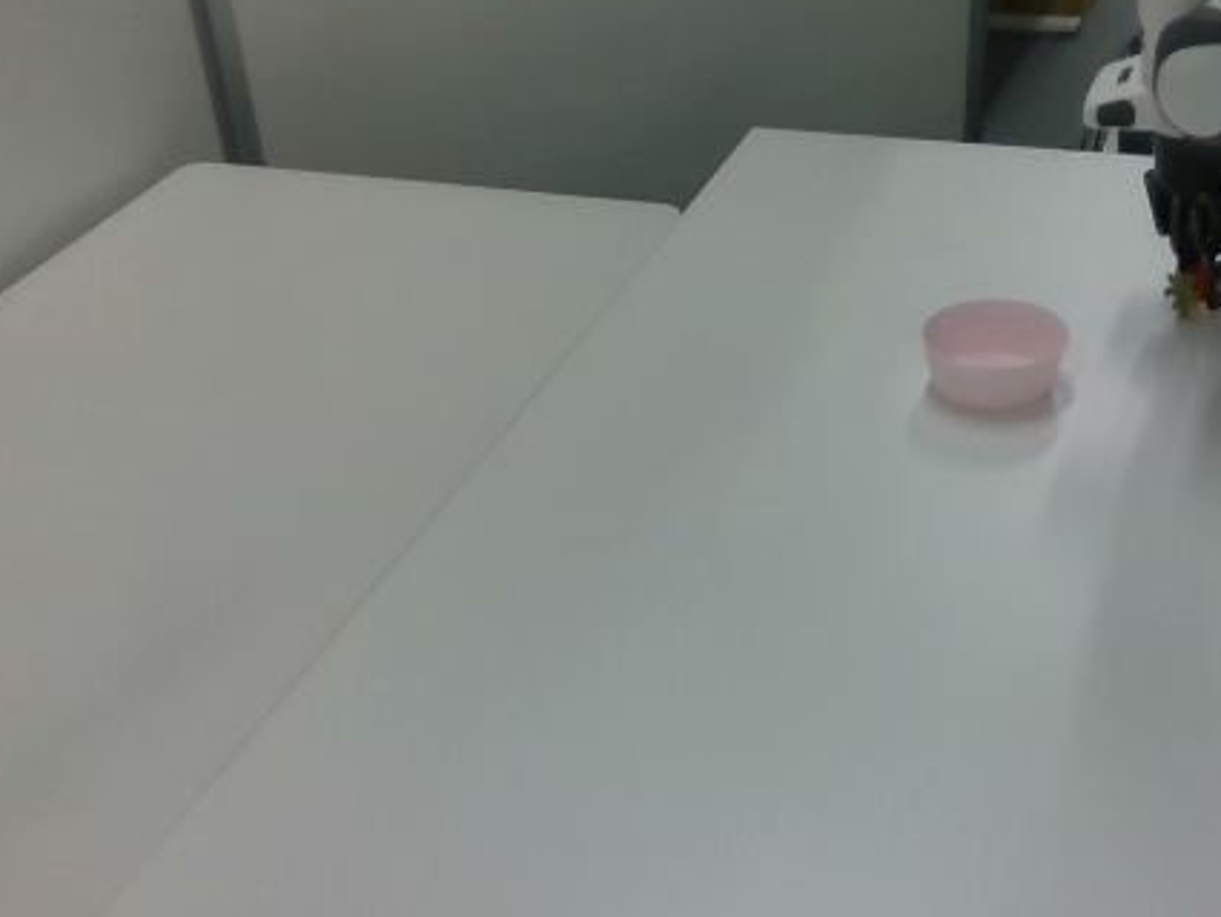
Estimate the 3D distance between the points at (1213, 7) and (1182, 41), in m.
0.035
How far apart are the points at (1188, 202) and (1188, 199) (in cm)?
0.3
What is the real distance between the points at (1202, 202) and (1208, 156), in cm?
5.7
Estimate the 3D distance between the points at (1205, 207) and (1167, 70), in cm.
23.0
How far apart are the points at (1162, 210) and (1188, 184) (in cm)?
9.9
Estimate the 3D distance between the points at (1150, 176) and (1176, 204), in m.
0.049
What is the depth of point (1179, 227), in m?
1.483
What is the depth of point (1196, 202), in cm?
144.0
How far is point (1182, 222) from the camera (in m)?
1.486
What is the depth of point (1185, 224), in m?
1.484
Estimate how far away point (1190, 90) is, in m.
1.216
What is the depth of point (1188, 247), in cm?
150.8
